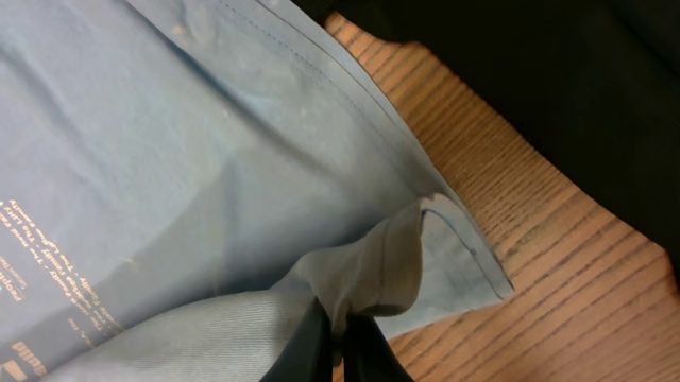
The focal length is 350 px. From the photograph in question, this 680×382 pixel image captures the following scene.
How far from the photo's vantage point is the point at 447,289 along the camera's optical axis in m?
0.192

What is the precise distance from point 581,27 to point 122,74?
0.232 m

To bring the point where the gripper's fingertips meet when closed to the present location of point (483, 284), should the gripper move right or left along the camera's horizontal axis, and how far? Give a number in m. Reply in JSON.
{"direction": "right", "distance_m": 0.082}

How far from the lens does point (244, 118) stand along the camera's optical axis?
0.611 feet

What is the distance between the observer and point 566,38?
5.95 inches

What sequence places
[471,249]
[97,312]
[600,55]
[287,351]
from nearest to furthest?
[287,351] → [600,55] → [471,249] → [97,312]

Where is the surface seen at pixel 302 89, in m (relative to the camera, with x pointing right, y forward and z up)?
(-0.018, 0.176, 0.051)

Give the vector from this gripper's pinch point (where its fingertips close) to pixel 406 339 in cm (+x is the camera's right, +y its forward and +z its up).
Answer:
(4.3, 11.6, -5.7)

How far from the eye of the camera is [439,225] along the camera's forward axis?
182 millimetres

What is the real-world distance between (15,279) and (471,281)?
31.2 cm

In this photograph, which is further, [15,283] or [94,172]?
[15,283]

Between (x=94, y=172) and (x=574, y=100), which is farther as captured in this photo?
(x=94, y=172)

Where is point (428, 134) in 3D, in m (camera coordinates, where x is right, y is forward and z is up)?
(0.047, 0.177, 0.028)

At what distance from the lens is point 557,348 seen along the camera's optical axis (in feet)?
0.647

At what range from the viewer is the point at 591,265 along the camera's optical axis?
0.596ft

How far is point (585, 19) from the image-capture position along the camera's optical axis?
14.8cm

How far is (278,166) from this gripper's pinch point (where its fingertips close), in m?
0.111

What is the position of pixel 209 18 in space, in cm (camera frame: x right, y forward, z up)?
(-6.3, 17.1, 8.6)

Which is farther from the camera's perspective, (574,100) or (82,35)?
(82,35)

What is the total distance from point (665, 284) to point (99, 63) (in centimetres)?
33.0

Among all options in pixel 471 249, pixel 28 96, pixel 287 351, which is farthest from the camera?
pixel 28 96

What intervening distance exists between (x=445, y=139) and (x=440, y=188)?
0.025m

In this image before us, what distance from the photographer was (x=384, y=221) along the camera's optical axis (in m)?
0.184

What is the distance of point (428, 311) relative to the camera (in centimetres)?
19.9

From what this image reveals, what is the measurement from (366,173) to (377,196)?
0.014m

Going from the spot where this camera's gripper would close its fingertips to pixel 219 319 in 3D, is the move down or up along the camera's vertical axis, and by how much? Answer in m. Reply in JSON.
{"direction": "down", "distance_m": 0.048}

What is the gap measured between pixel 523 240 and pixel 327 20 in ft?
0.500
